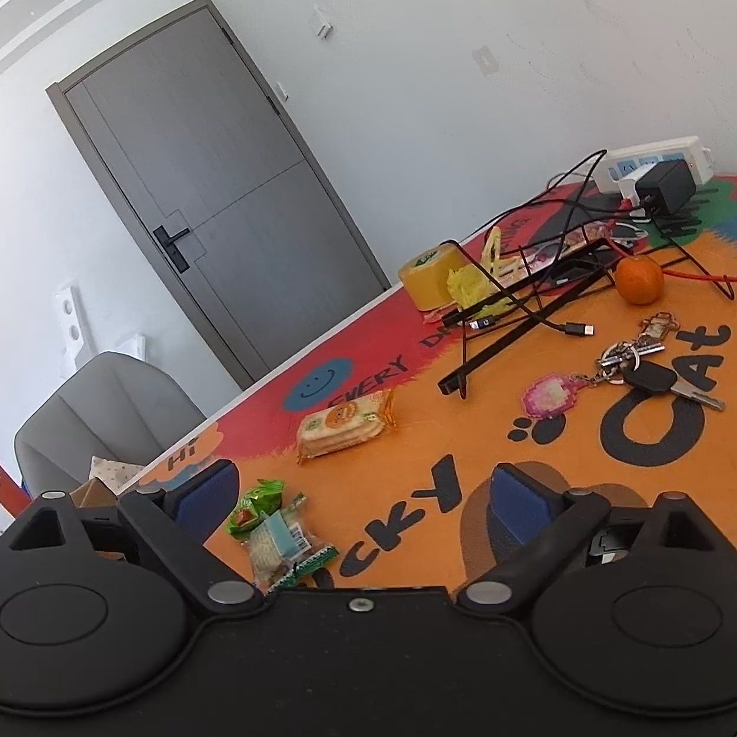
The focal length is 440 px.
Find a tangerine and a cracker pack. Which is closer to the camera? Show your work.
Tangerine: pixel (639, 280), depth ≈ 28.7 cm
Cracker pack: pixel (343, 426), depth ≈ 35.3 cm
Comparison: 28.7 < 35.3
Answer: tangerine
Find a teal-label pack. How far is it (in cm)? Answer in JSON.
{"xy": [282, 540], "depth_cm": 27.4}
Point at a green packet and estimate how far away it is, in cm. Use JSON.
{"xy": [258, 505], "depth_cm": 32.7}
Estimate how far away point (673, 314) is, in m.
0.27
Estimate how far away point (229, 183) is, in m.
1.79
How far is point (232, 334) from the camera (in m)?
1.97
